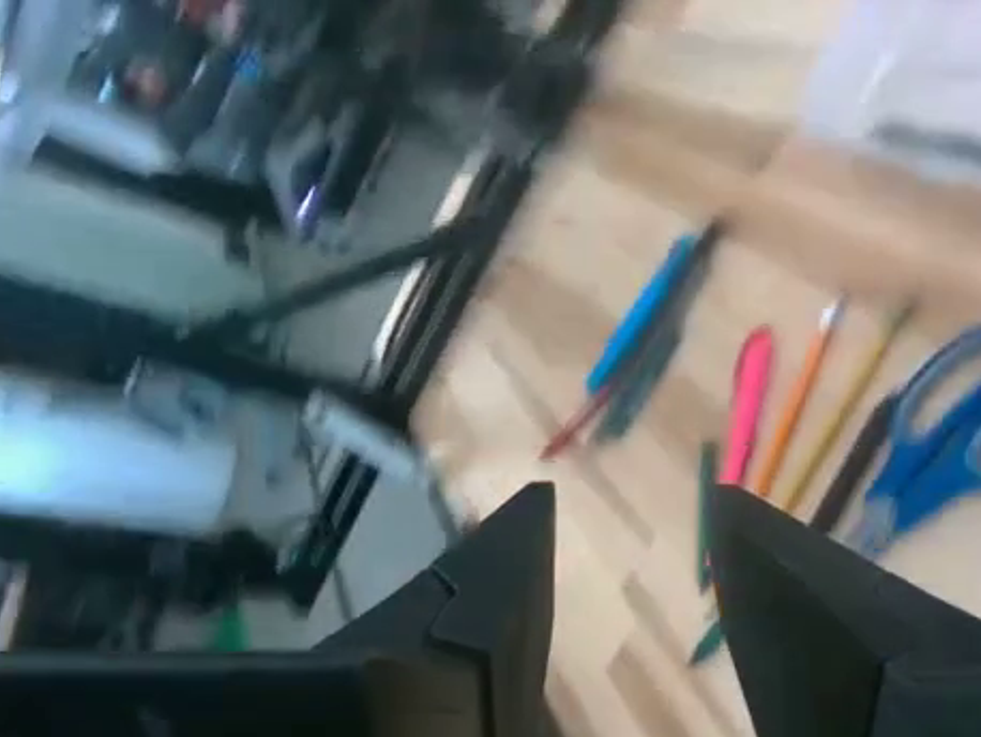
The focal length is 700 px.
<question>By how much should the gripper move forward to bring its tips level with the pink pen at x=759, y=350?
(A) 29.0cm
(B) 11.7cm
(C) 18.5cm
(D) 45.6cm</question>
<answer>(A) 29.0cm</answer>
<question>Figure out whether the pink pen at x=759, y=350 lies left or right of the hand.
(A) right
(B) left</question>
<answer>(A) right</answer>
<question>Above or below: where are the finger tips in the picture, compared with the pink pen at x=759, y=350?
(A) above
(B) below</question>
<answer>(B) below</answer>
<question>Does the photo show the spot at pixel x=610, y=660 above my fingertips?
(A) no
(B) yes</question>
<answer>(A) no</answer>
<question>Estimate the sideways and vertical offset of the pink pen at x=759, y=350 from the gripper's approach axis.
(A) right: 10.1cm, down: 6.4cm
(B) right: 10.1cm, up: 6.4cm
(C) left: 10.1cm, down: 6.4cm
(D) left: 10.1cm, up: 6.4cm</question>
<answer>(A) right: 10.1cm, down: 6.4cm</answer>
